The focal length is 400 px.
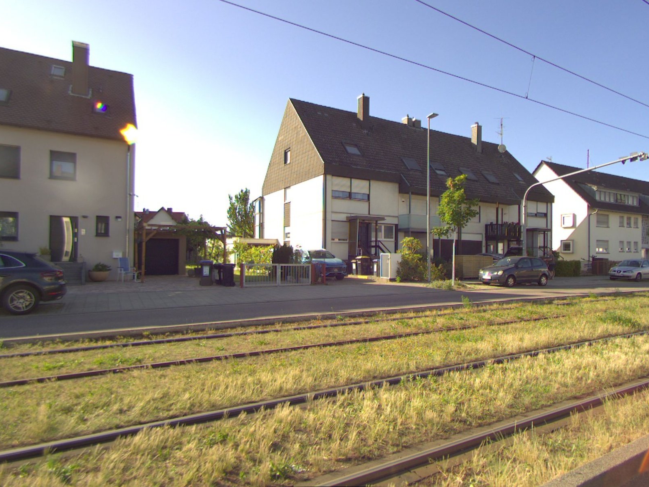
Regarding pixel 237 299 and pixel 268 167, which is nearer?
pixel 237 299

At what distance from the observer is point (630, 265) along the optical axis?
25.3 m

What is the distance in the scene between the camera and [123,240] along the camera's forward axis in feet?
64.4

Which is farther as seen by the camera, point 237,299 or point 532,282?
point 532,282

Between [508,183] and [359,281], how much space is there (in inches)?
875

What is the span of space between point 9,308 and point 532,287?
18095 mm

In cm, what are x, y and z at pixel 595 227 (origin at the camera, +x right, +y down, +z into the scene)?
(2812, -158, 4044)

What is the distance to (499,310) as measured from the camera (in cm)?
961

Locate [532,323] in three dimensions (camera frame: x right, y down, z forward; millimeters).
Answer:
(4251, 1567, 7980)

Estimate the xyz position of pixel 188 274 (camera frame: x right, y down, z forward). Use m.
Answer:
(-7.08, 1.59, 21.12)

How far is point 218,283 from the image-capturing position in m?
16.8

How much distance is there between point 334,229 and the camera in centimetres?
2575

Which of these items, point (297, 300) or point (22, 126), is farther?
point (22, 126)

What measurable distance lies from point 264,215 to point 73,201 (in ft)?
54.8

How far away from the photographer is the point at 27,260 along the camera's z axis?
409 inches

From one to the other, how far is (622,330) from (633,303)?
14.3 feet

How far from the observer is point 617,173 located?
51083mm

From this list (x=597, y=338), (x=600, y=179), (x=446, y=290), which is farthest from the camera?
(x=600, y=179)

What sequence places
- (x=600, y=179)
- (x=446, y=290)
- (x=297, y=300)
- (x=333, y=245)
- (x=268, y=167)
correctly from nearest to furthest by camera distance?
(x=297, y=300), (x=446, y=290), (x=333, y=245), (x=268, y=167), (x=600, y=179)

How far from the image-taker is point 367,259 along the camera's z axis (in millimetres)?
24350

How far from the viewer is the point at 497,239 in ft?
109

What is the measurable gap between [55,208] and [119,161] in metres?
3.43

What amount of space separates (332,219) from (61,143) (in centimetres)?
1458
